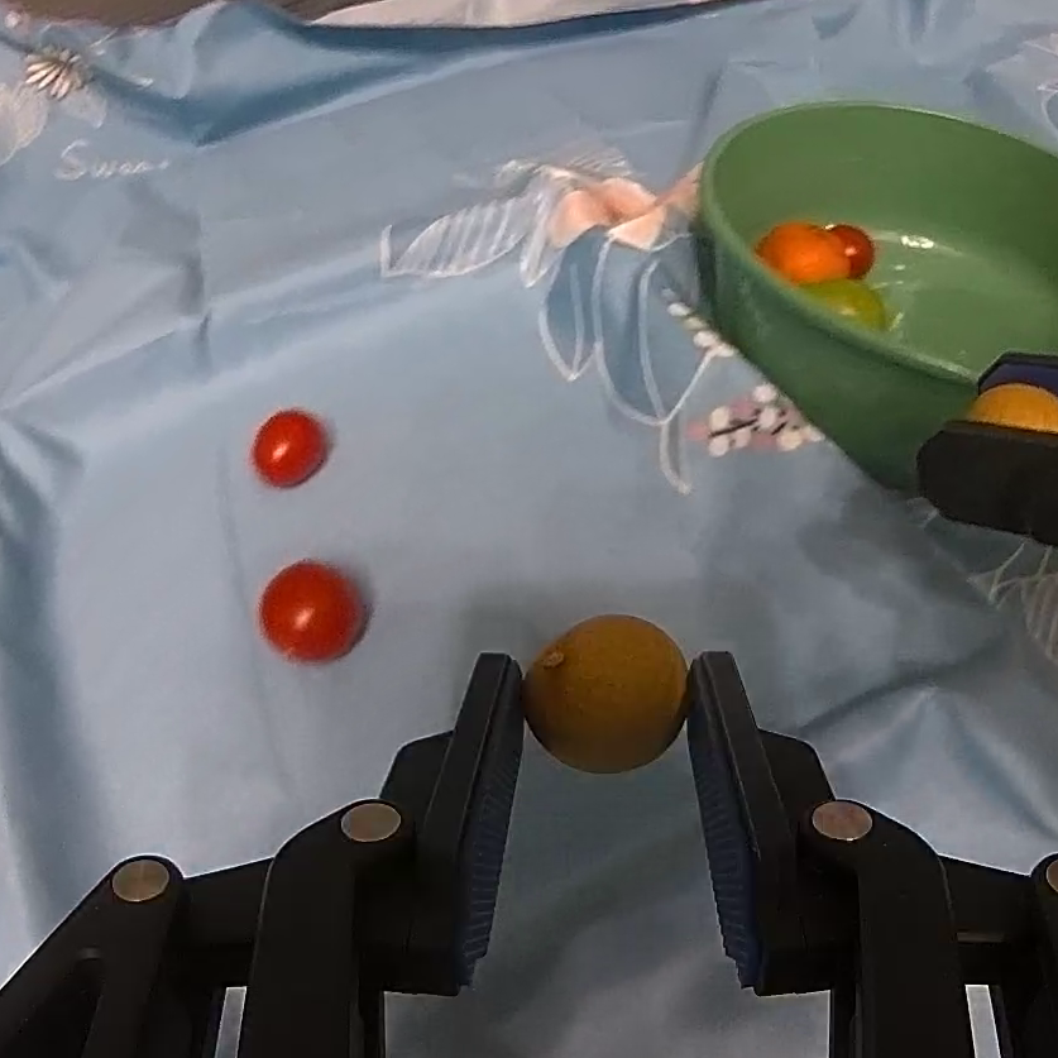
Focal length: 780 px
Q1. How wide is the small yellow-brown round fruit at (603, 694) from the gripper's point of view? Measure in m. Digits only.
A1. 0.023

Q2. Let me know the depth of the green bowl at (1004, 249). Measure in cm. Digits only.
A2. 34.3

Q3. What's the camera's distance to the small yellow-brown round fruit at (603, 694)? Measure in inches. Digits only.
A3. 4.2

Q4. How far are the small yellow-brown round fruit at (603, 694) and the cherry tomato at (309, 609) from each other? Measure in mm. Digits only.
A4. 135

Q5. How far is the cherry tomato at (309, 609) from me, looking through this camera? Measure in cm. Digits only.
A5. 21.1

